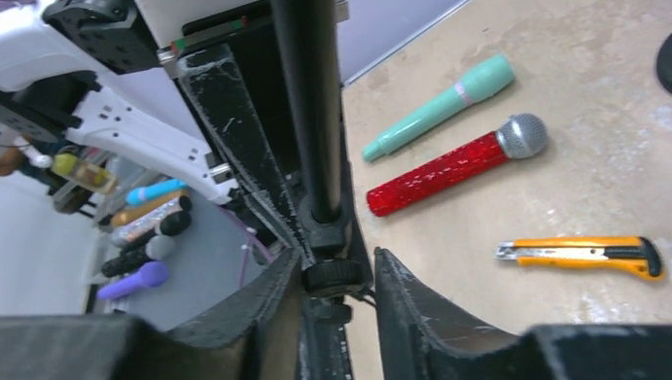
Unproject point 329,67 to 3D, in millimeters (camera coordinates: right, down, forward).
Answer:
(-1, -23, 80)

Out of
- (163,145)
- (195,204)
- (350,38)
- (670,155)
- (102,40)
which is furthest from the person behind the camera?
(195,204)

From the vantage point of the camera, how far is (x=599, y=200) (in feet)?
1.372

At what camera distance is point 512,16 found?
59.6cm

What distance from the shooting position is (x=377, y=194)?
1.816ft

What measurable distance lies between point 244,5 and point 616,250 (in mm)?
379

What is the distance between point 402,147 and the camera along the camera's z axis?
0.615 meters

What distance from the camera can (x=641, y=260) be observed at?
0.361 meters

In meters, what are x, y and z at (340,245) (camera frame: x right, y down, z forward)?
(0.002, 0.019, 0.145)

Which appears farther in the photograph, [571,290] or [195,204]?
[195,204]

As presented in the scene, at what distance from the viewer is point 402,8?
2.389 feet

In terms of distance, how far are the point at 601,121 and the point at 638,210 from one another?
4.36 inches

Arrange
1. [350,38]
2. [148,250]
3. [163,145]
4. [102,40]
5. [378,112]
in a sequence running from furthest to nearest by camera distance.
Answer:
1. [148,250]
2. [350,38]
3. [378,112]
4. [163,145]
5. [102,40]

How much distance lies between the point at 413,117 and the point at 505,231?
0.204 m

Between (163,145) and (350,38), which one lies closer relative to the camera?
(163,145)

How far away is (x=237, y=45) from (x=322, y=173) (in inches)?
3.16

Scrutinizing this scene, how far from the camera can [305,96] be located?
0.084m

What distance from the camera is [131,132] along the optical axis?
1.589 ft

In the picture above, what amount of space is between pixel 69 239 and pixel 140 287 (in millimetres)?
2474

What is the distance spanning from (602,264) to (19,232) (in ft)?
10.084

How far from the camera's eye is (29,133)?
1.450 ft

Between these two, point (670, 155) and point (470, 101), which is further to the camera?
point (470, 101)

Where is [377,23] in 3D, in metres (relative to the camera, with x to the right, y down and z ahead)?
(0.075, -0.297, 0.747)
